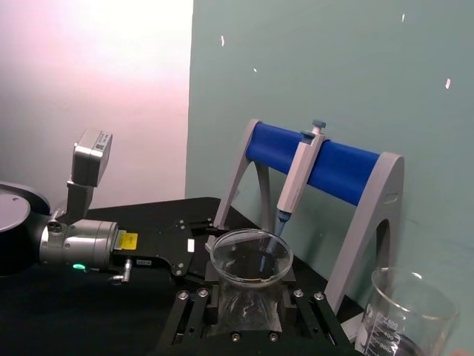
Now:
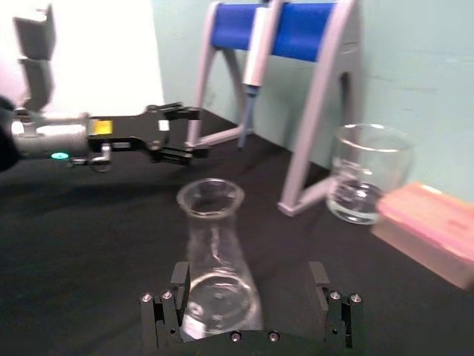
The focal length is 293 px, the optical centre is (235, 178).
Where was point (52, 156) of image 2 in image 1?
[72, 266]
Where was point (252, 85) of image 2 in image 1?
[286, 212]
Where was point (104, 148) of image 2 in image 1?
[125, 266]
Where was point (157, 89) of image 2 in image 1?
[182, 172]
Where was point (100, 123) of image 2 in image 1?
[126, 236]
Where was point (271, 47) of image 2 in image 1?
[307, 177]
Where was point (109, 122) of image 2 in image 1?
[136, 236]
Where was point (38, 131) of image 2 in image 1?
[64, 242]
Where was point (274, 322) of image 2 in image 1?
out of view
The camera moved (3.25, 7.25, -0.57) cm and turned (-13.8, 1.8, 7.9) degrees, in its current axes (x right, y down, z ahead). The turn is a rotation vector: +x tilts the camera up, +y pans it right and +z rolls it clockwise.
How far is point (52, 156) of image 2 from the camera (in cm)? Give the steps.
In image 1: (72, 266)
Lens distortion: small
Without the rotation = (72, 266) rotated by (13.8, -1.8, -7.9) degrees = (77, 215)
Parallax in y = 215 - 156 = 59 px
Pixels from centre = 215 - 178 = 37 px
Depth = (focal length * move down - pixels from centre * move ahead) / parallax = (293 * 7.25 - 37 * (-0.57)) / 59 = (2124.25 - (-21.09)) / 59 = 2145.34 / 59 = 36.4 cm
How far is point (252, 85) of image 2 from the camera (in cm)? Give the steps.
In image 1: (286, 212)
Lens distortion: small
Without the rotation = (286, 212) rotated by (13.8, -1.8, -7.9) degrees = (276, 135)
Parallax in y = 135 - 85 = 50 px
Pixels from centre = 135 - 178 = -43 px
Depth = (focal length * move down - pixels from centre * move ahead) / parallax = (293 * 7.25 - (-43) * (-0.57)) / 50 = (2124.25 - 24.51) / 50 = 2099.74 / 50 = 42.0 cm
